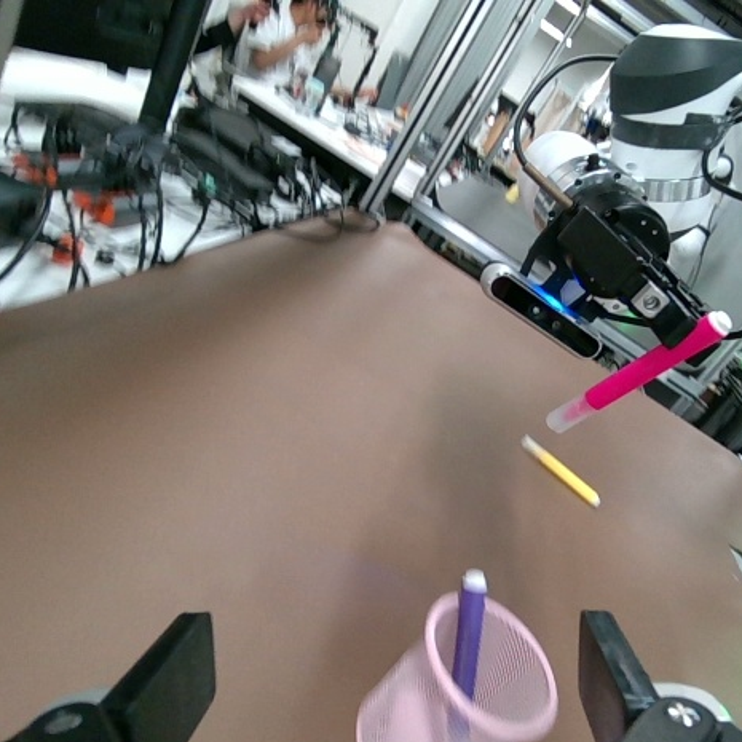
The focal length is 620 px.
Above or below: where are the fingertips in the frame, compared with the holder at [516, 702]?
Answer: Above.
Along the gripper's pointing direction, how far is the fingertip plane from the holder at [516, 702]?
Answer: 164mm.
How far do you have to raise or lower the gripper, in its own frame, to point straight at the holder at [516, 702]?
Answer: Down: 125mm.
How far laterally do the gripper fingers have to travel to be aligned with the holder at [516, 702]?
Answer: Right: 53mm.
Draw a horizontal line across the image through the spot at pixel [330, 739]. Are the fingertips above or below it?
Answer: Above.
